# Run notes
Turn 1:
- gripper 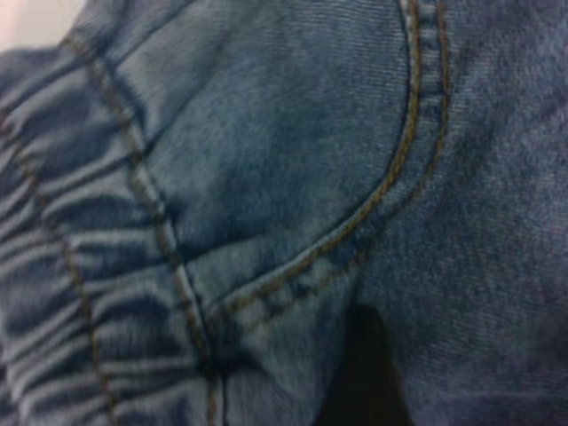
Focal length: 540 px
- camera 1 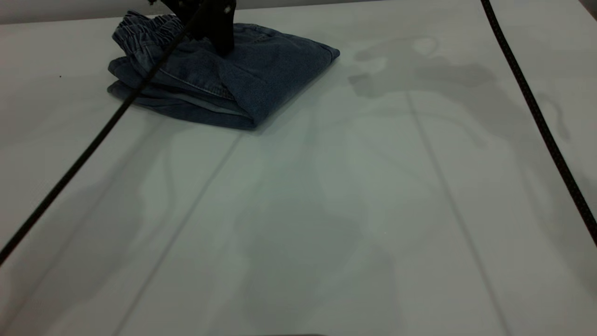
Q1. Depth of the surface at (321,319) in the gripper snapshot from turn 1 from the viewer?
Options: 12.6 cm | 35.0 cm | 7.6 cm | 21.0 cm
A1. 12.6 cm

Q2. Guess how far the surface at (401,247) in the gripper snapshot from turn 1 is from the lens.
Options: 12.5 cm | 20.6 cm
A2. 12.5 cm

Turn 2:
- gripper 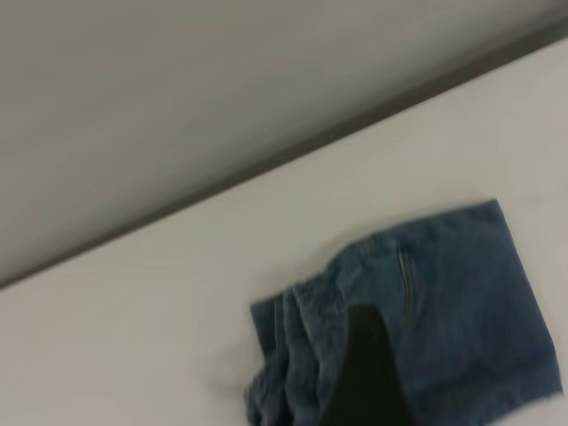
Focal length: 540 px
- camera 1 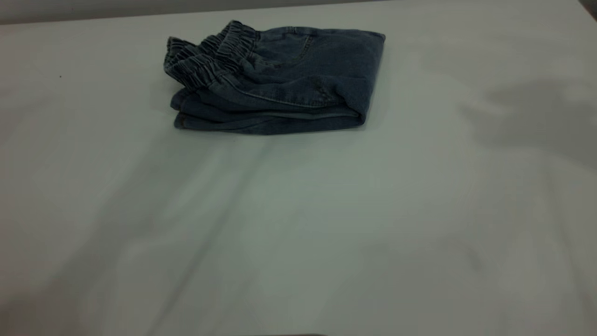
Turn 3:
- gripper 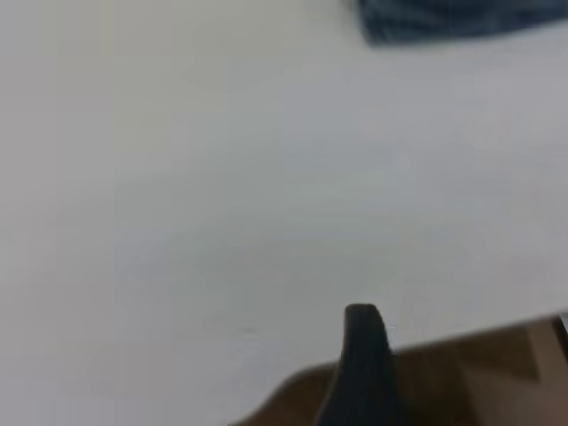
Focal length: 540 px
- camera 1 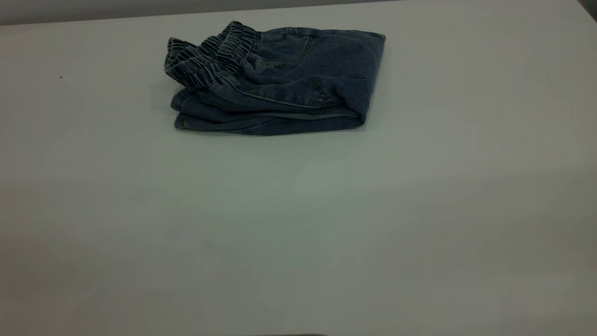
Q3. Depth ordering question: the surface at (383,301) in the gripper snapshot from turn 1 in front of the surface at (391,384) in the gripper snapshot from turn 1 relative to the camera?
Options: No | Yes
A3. No

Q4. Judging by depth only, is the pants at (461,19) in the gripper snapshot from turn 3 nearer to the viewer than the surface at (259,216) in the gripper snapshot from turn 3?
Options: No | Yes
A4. No

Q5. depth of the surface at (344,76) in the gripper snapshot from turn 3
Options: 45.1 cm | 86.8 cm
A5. 45.1 cm

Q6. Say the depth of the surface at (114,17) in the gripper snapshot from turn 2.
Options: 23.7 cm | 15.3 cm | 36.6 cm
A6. 36.6 cm

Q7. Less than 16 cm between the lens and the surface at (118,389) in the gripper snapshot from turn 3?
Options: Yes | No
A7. No

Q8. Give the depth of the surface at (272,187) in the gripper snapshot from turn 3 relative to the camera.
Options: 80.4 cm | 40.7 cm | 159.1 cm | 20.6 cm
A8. 40.7 cm

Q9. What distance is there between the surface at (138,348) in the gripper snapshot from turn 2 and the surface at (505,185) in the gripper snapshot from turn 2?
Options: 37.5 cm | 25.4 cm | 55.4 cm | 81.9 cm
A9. 37.5 cm

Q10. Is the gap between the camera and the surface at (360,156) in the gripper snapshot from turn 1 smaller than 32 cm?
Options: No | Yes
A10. Yes

